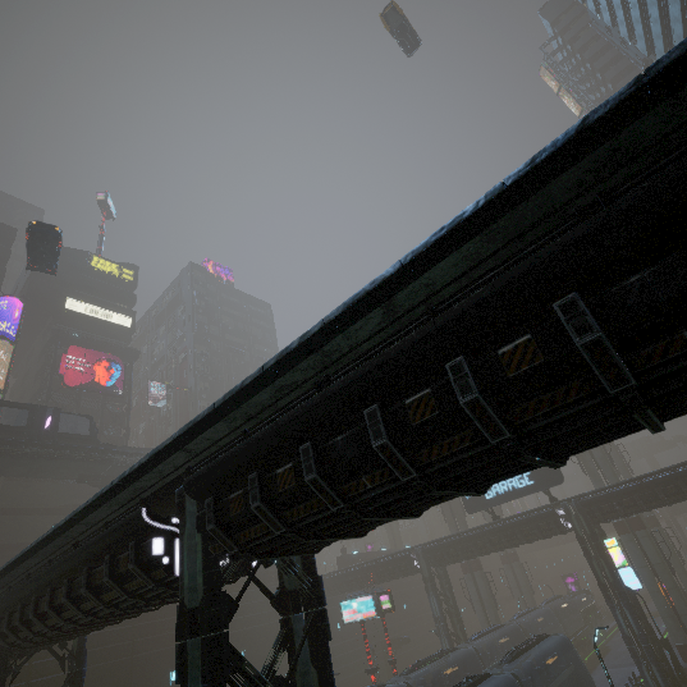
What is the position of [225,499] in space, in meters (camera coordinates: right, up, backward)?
(-2.15, -2.86, -7.34)

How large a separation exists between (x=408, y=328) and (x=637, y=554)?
40598 mm

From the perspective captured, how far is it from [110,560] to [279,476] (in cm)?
621

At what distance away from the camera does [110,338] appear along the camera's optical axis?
52.7m

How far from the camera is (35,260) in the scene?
26.9 m

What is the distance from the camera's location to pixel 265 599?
36.6 m

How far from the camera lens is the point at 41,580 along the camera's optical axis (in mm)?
11916

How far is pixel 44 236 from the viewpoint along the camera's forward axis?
25391 millimetres

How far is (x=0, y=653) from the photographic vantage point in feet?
47.4

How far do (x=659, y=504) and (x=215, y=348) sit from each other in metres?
56.7

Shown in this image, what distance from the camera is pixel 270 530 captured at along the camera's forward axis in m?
6.83

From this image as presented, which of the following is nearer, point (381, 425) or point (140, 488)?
point (381, 425)

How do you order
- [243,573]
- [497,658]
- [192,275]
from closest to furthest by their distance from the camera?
[243,573]
[497,658]
[192,275]

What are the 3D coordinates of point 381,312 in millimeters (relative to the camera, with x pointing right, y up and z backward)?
(500, 389, -5371)

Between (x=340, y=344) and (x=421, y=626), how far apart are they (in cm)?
5677

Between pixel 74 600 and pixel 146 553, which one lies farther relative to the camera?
pixel 74 600

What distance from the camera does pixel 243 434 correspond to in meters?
7.16

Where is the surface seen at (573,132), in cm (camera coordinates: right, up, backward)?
(201, 184, -367)

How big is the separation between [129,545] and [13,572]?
24.5 ft

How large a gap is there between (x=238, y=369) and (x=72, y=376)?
23572 mm

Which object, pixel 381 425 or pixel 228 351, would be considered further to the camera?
pixel 228 351

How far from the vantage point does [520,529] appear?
31.1 meters

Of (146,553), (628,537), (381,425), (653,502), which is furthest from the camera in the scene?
(628,537)
